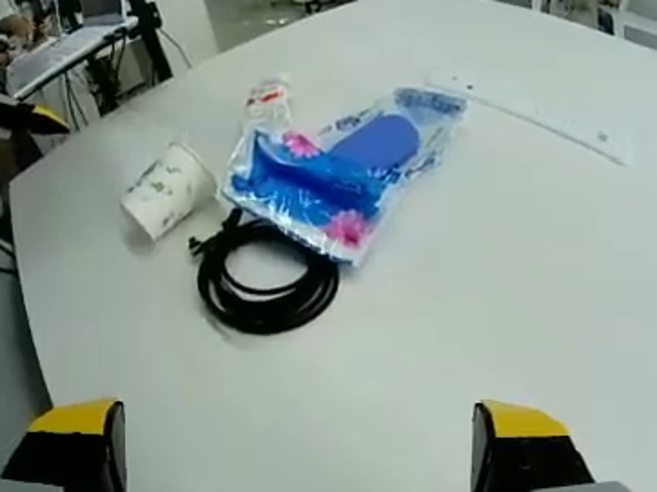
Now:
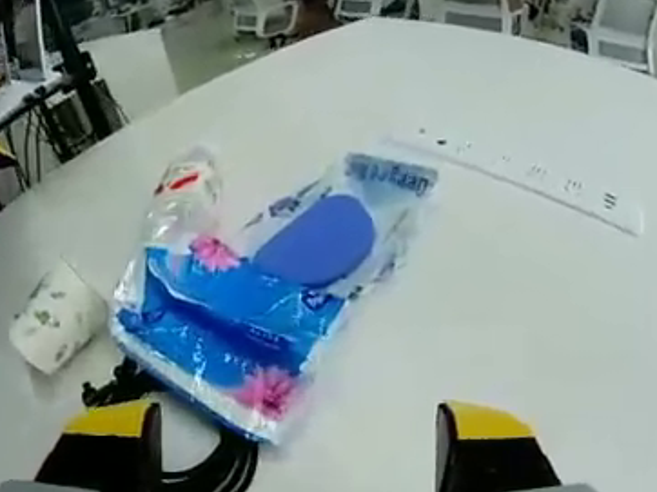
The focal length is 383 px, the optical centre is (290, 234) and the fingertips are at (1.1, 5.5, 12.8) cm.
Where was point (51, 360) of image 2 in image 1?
[159, 225]
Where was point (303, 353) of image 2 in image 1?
[375, 200]
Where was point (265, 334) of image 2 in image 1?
[352, 183]
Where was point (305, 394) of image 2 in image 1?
[375, 232]
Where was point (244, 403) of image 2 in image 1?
[330, 236]
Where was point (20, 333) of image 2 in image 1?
[137, 200]
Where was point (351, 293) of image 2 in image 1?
[405, 172]
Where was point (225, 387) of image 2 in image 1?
[316, 225]
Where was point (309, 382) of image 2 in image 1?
[377, 222]
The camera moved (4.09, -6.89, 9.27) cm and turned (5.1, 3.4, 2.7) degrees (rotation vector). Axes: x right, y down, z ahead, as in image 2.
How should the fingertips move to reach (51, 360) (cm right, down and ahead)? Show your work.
In image 1: (159, 225)
Lens distortion: too large to triangulate
Estimated depth ≈ 23.7 cm
Right of the camera ≈ -18.1 cm
Down from the camera ≈ 9.6 cm
From the fingertips = (right, down, depth) − fingertips = (-18.1, 9.6, 23.7) − (1.1, 5.5, 12.8) = (-19.2, 4.1, 10.9) cm
Between the fingers? no
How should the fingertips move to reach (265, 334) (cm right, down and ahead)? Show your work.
In image 1: (352, 183)
Lens distortion: small
With the camera's turn undone = (352, 183) rotated by (-5.1, -3.4, -2.7) degrees = (327, 215)
Disparity in y = 215 − 334 = -119 px
Pixels from centre = 215 − 234 = -19 px
Depth = (focal length × move down − pixels from centre × move ahead) / disparity = (383 × (-6.89) − (-19) × 9.27) / (-119) = (-2638.87 − (-176.13)) / (-119) = -2462.74 / (-119) = 20.7 cm
Right of the camera ≈ -1.4 cm
Down from the camera ≈ 5.6 cm
From the fingertips = (right, down, depth) − fingertips = (-1.4, 5.6, 20.7) − (1.1, 5.5, 12.8) = (-2.5, 0.1, 7.9) cm
Between the fingers? no
